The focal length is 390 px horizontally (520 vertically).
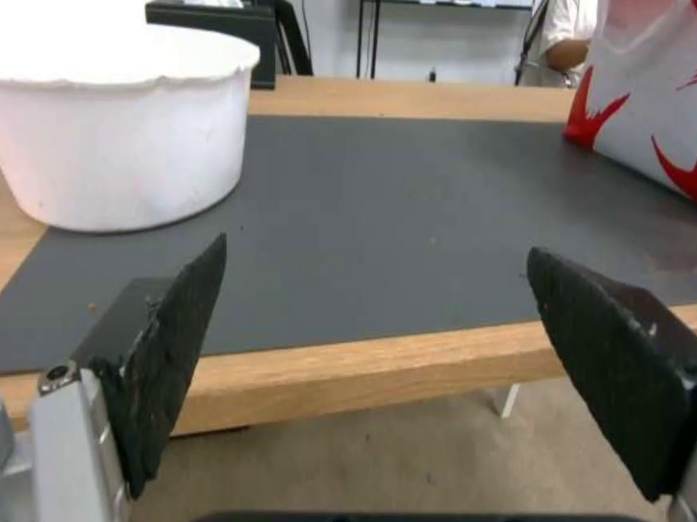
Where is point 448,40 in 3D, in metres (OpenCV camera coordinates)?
(0.786, -1.295, 3.049)

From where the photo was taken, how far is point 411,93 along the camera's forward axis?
0.76 m

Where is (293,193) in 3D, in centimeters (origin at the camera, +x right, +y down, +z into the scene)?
(-5.5, -5.1, 39.1)

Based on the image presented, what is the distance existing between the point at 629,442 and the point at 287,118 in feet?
1.78

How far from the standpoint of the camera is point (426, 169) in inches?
18.44

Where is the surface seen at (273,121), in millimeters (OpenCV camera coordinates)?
(-106, -149, 555)

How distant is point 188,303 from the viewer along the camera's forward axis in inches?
4.20

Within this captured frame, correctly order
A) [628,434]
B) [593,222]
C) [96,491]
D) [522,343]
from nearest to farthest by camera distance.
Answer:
[96,491] < [628,434] < [522,343] < [593,222]

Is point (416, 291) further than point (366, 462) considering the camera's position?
No

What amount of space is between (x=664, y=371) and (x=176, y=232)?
32.4 centimetres

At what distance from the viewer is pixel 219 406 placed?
218 millimetres

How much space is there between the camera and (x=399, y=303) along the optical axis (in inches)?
11.06

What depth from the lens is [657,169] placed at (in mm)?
465

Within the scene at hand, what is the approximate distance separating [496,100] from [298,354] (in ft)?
2.24

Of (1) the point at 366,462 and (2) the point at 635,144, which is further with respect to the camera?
(1) the point at 366,462

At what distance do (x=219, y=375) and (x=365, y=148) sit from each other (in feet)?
1.10

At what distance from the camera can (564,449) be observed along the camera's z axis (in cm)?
118.8

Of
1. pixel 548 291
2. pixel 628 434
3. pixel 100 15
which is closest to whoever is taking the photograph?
pixel 628 434

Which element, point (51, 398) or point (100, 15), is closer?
point (51, 398)

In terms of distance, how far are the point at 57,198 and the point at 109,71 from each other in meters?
0.17

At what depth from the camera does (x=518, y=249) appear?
350mm

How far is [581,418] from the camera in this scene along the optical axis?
1280mm

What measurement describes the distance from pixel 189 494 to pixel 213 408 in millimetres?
936
